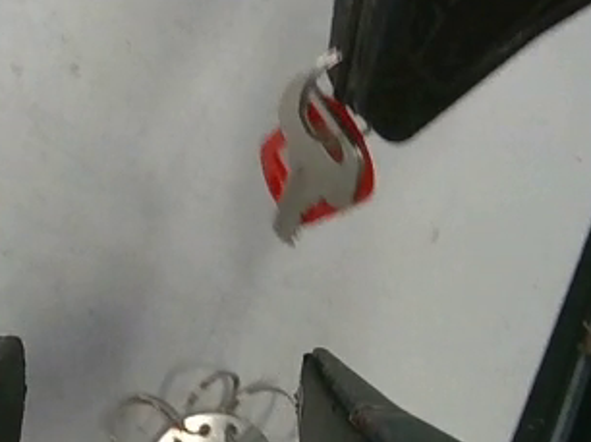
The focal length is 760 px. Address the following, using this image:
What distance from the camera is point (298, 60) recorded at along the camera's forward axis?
0.872 ft

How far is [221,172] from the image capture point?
24.9 centimetres

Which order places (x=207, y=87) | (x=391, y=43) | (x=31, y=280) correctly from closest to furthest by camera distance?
1. (x=391, y=43)
2. (x=31, y=280)
3. (x=207, y=87)

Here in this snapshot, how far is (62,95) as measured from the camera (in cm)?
23.3

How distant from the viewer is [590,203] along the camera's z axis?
0.302 metres

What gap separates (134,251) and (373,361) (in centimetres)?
8.9

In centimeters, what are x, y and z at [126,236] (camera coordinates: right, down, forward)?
(-5.3, 0.5, 23.4)

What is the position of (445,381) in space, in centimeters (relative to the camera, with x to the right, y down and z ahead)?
(5.1, 5.5, 26.8)

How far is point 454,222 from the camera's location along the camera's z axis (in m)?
0.279

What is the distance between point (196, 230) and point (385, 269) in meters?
0.067

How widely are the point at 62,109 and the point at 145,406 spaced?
0.096 metres

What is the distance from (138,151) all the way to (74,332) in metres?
0.061

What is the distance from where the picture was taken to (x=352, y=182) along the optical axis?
0.477 feet

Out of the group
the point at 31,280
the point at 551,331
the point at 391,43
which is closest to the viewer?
the point at 391,43

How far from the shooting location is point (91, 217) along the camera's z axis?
0.756 ft

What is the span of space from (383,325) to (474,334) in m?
0.035

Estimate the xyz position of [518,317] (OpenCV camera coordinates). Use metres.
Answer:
(0.078, 0.035, 0.283)

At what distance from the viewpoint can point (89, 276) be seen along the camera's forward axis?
22.7 centimetres

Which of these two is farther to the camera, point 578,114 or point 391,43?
point 578,114

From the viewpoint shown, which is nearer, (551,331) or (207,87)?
(207,87)

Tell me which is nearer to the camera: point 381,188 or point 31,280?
point 31,280

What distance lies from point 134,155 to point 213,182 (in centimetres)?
2.7

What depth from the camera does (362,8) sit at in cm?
11.9
